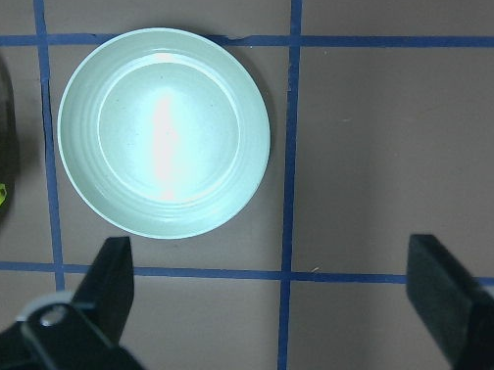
1. For the next grasp on the plate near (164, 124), shift left or shift right? Answer in a sentence.
I'm going with left.
2. If the hand keeps moving straight where it points, how far until the fingertips are level with the plate? Report lengths in cm. A rough figure will do. Tell me briefly.
About 28 centimetres, forward only.
